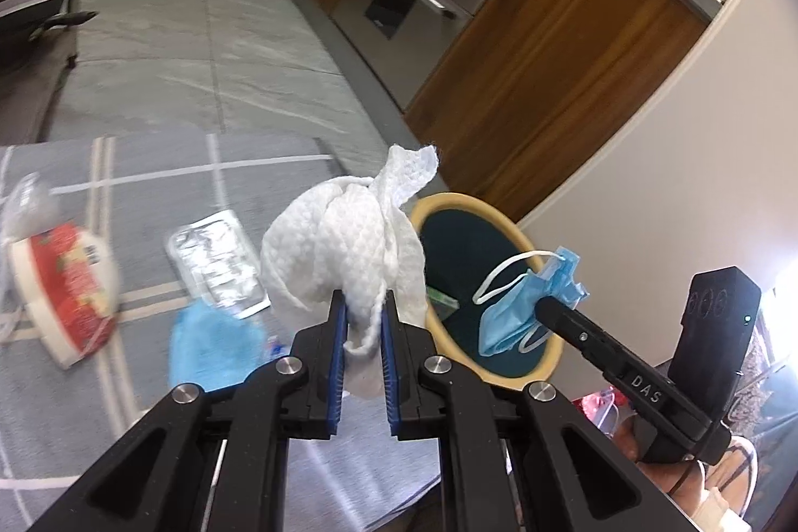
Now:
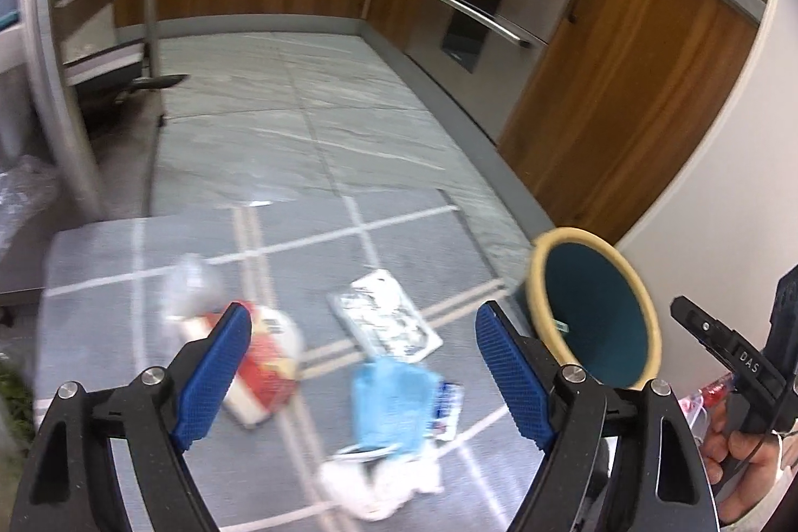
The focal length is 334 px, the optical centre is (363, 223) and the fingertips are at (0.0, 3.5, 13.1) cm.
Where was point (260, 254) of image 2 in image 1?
[108, 185]
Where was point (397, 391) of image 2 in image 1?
[210, 344]
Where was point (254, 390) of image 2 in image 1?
[65, 324]
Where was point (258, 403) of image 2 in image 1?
[70, 340]
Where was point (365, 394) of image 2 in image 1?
[180, 343]
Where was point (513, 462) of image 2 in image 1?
[367, 450]
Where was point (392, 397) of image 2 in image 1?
[204, 349]
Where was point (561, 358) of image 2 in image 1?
[437, 341]
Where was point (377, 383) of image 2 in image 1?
[188, 330]
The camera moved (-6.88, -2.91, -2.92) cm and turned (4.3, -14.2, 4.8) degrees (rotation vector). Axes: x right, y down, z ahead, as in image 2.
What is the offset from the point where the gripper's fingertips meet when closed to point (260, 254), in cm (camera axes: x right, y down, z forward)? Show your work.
In image 1: (108, 185)
Lens distortion: too large to triangulate
Depth ~ 32.2 cm
Right of the camera ~ -10.3 cm
Down from the camera ~ 3.2 cm
From the fingertips = (right, down, depth) - fingertips = (-10.3, 3.2, 32.2) - (0.0, 3.5, 13.1) = (-10.3, -0.3, 19.1) cm
Would closing now pinch that exact spot? no
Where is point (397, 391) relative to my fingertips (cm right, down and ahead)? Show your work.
In image 1: (210, 344)
Lens distortion: too large to triangulate
Depth ~ 23.2 cm
Right of the camera ~ 2.6 cm
Down from the camera ~ 12.9 cm
From the fingertips = (right, down, depth) - fingertips = (2.6, 12.9, 23.2) - (0.0, 3.5, 13.1) = (2.6, 9.4, 10.1) cm
Would closing now pinch that exact spot? no
